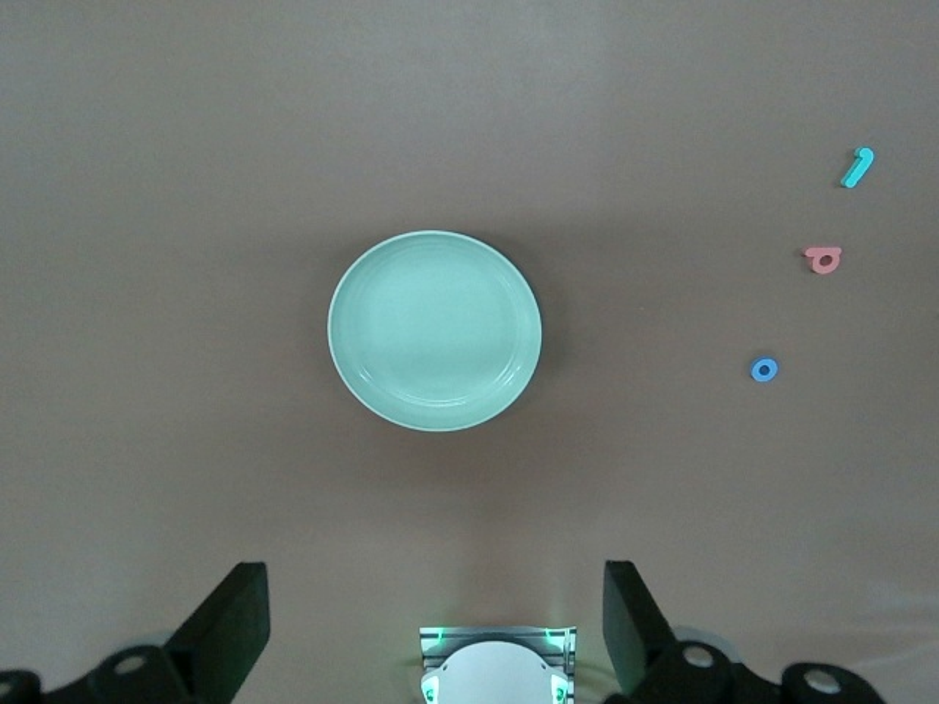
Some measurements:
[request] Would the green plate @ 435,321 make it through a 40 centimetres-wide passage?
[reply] yes
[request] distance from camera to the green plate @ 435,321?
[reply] Roughly 54.5 centimetres.
